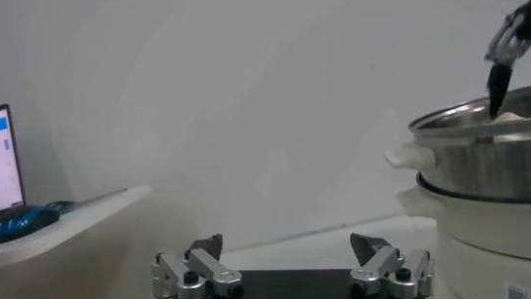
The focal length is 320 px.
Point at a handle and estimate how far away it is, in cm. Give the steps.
Pixel: (410, 157)
Endpoints: (384, 156), (434, 156)
Apparent size = 434 - 384 = 50 px
True size: about 5.8 cm
Distance from the camera = focal length * true size / apparent size = 320 * 5.8 / 50 = 37.1 cm
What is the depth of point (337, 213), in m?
0.724
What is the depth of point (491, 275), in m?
0.322
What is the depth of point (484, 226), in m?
0.313
